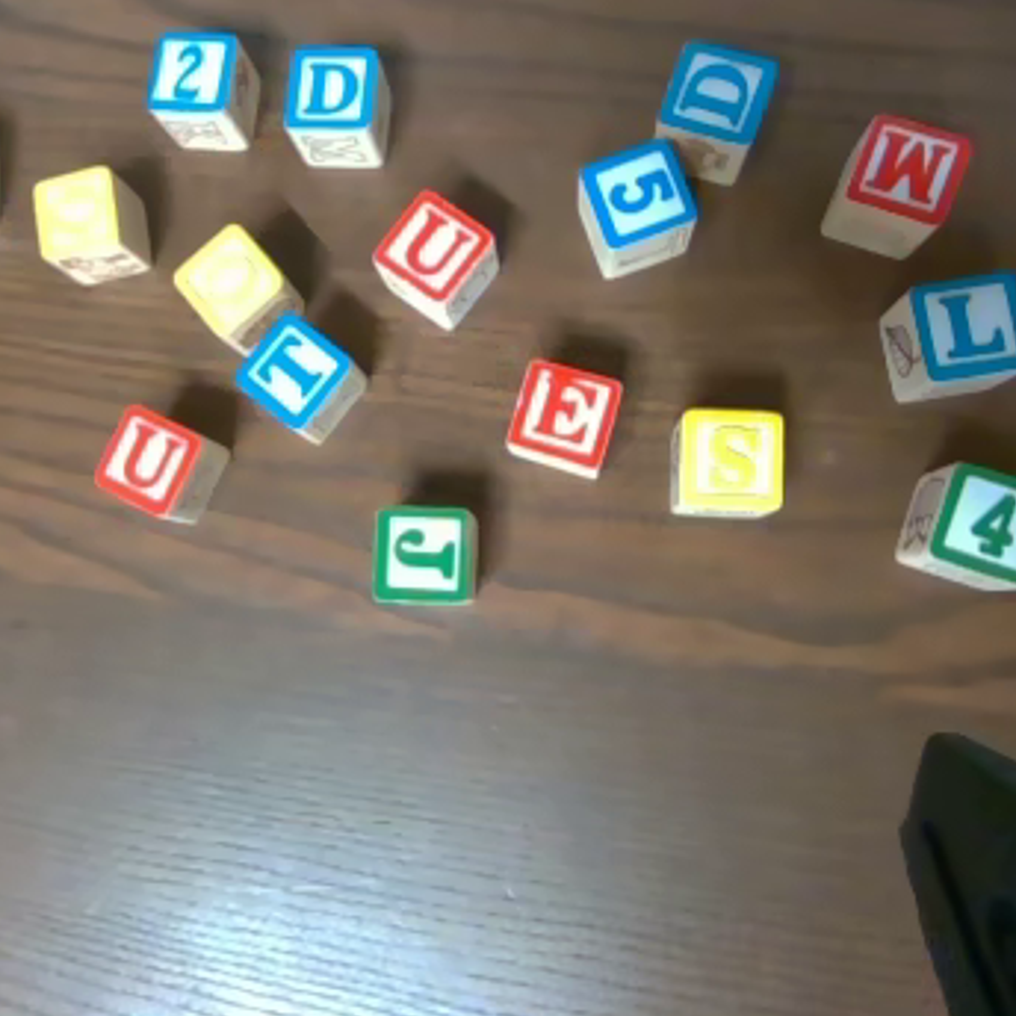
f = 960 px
**If the yellow cube at (728,441) and the red-faced cube at (568,397) swapped places, on which side of the red-faced cube at (568,397) would the yellow cube at (728,441) then be in the image, left or right?**
left

**If the red-faced cube at (568,397) were stacked directly on top of the yellow cube at (728,441), which way would the red-faced cube at (568,397) have to shift sideways in the image: right or left?**
right

